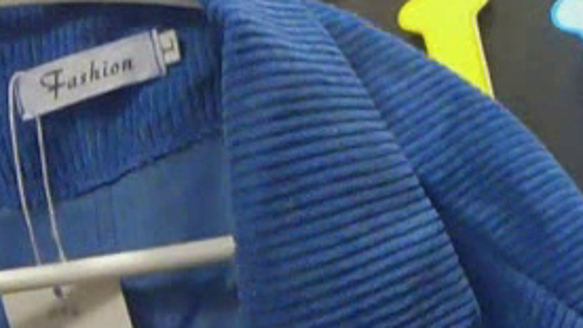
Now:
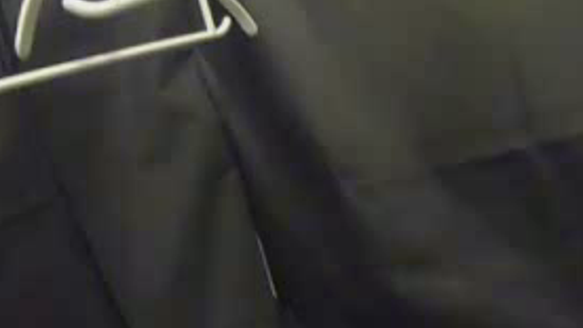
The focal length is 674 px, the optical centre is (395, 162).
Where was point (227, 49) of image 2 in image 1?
hidden
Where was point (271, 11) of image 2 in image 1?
hidden
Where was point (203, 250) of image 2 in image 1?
out of view
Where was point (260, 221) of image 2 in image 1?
out of view
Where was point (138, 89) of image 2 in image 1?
out of view
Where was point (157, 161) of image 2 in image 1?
out of view
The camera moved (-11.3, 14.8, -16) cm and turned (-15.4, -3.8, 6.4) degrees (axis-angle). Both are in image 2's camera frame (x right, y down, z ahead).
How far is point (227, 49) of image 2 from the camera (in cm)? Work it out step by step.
In image 1: hidden, so can't triangulate
Estimated depth ~ 117.8 cm
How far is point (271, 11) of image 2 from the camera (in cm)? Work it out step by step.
In image 1: hidden, so can't triangulate
Estimated depth ~ 111.4 cm
